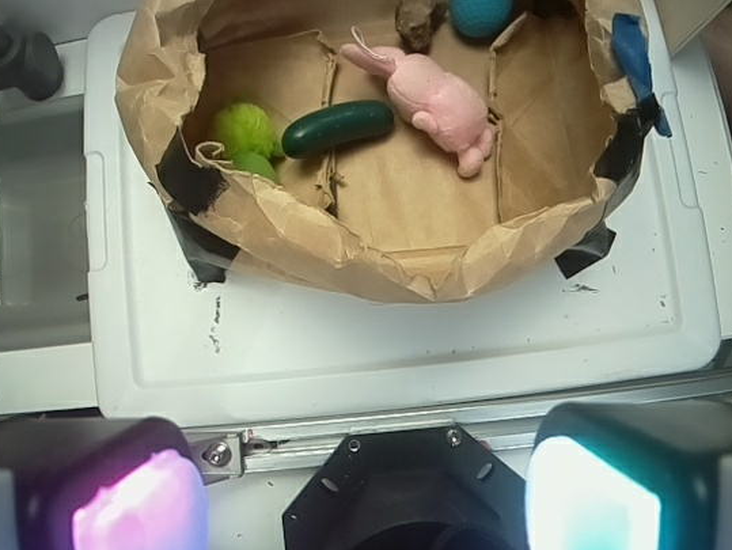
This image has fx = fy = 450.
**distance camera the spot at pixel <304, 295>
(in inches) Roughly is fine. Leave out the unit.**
11

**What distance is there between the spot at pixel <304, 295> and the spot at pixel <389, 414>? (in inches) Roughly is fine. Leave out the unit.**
4

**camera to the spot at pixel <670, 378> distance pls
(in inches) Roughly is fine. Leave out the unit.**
11

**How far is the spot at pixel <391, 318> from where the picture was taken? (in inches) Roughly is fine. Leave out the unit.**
11

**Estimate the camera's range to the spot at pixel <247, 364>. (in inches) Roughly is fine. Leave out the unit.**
11

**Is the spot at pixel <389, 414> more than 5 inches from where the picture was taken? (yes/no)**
Yes.

